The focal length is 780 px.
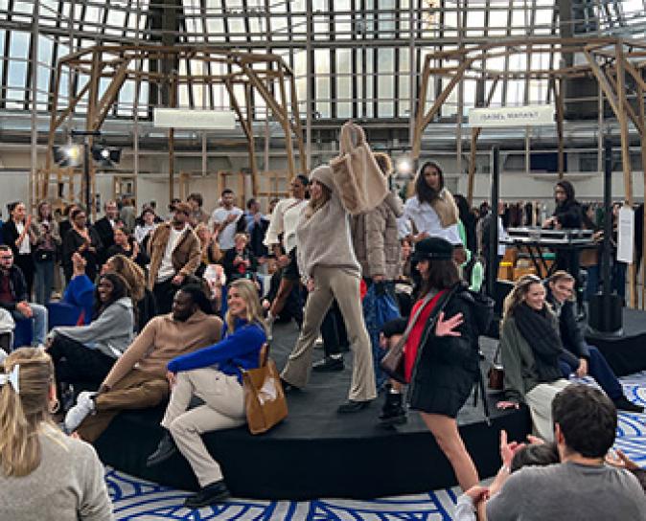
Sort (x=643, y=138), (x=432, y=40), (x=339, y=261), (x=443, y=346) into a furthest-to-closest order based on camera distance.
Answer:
(x=432, y=40), (x=643, y=138), (x=339, y=261), (x=443, y=346)

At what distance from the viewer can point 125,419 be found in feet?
14.4

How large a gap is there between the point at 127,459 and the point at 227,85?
10665mm

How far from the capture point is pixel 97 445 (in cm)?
462

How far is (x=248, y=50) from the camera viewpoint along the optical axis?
19.7 m

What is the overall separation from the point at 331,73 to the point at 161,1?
16.3 feet

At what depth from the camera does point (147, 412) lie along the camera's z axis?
4.46 meters

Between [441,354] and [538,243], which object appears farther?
[538,243]

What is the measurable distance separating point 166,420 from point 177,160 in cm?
1860

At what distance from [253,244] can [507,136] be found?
39.0ft

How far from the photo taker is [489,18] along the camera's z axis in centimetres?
2122

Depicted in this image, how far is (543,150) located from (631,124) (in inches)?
82.6

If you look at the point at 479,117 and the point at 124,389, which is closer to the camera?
the point at 124,389

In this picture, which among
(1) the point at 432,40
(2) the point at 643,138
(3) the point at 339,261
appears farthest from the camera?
(1) the point at 432,40

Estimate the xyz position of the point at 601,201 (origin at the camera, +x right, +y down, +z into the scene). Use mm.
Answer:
(6330, -1340, 17844)

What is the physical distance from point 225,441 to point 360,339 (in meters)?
0.92

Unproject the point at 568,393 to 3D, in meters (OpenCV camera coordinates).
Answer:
(0.65, 0.35, 2.07)

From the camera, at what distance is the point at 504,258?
11773 millimetres

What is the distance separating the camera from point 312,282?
4547mm

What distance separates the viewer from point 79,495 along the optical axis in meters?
2.04

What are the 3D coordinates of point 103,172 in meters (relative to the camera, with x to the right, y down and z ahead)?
(-5.54, -2.21, 19.75)

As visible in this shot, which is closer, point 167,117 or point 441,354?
point 441,354

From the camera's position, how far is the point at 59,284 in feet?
39.8
